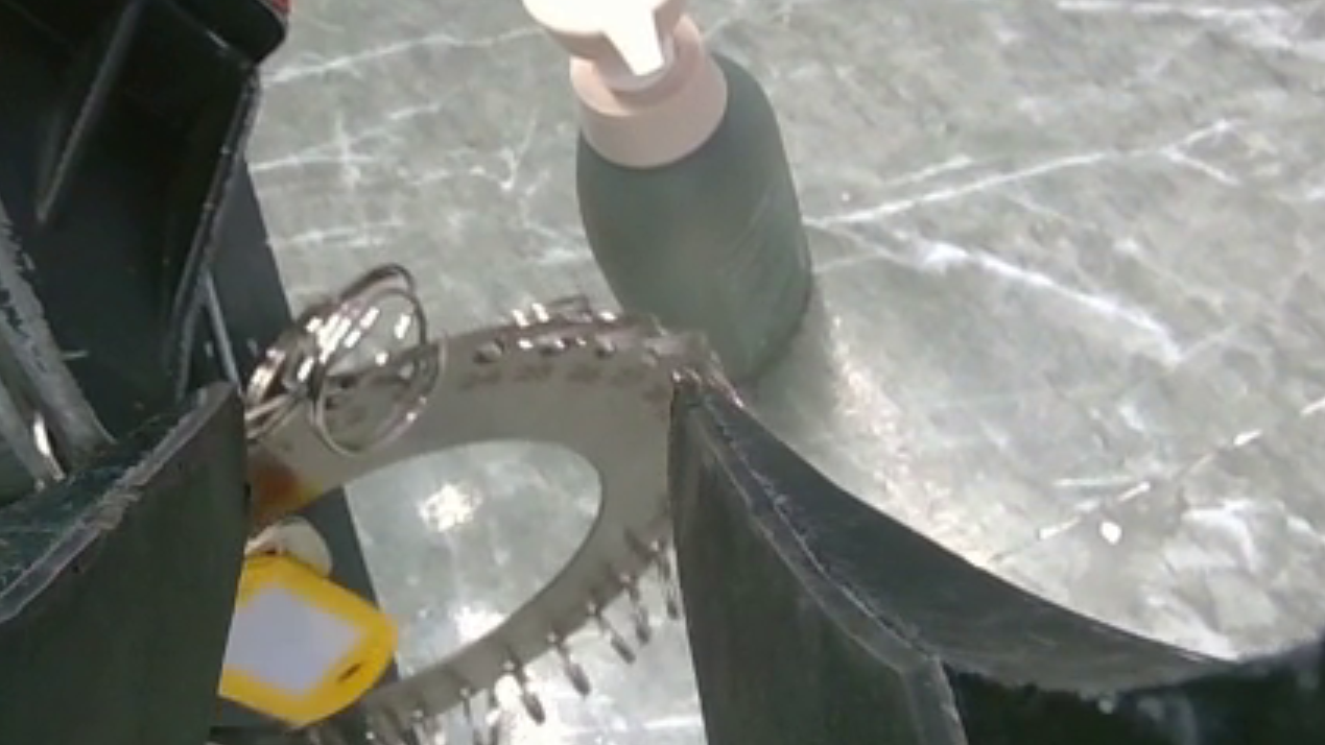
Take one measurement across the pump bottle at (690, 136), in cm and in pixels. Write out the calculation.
Physical size ≈ 6.7 cm
Endpoints: (577, 167), (771, 114)
Size in the image = √((771 - 577)² + (167 - 114)²) = 201 px
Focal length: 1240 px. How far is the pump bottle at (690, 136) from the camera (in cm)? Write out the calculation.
Distance = focal length · physical size / size in the image = 1240 · 6.7 / 201 = 41.3 cm
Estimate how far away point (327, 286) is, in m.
0.579
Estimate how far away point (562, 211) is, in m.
0.556
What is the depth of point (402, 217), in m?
0.585
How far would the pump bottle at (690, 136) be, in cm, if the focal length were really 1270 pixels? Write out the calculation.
Distance = focal length · physical size / size in the image = 1270 · 6.7 / 201 = 42.3 cm
